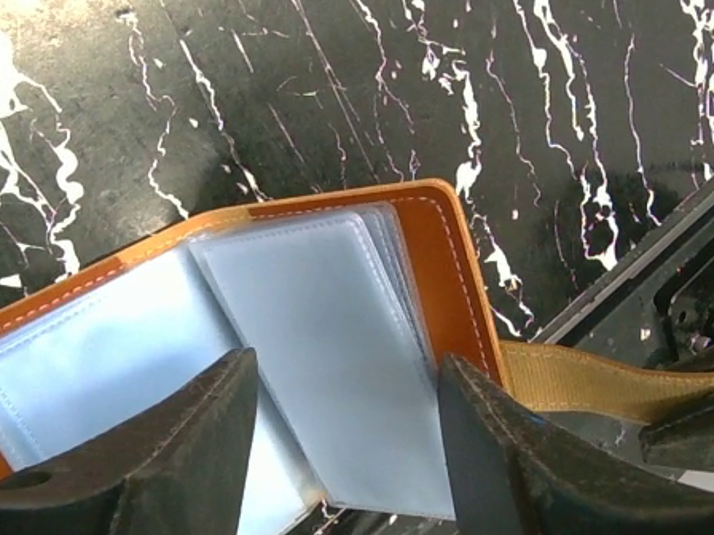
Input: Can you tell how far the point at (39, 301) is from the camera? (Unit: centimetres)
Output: Estimated at 15.2 centimetres.
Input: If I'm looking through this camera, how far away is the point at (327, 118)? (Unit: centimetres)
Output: It's about 19.3 centimetres away.
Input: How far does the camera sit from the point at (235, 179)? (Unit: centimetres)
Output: It's 17.9 centimetres away.
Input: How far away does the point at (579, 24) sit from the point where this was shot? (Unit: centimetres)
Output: 24.8 centimetres or so.
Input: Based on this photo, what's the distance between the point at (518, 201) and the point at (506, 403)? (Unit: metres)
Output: 0.150 metres or so.
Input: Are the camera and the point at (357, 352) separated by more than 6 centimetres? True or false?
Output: True.
